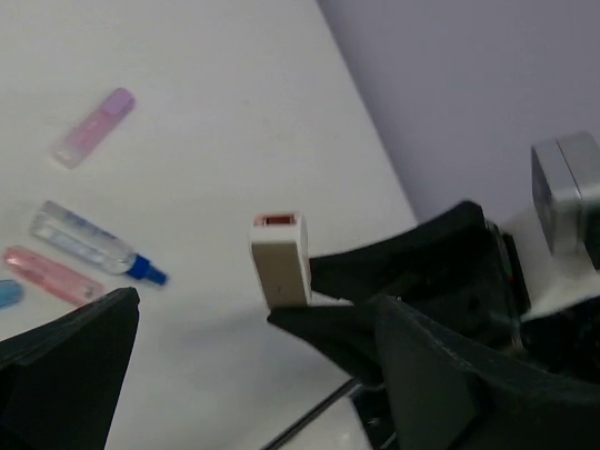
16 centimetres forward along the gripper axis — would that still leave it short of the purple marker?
Yes.
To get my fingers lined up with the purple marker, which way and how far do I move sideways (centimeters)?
Left 17.8 centimetres.
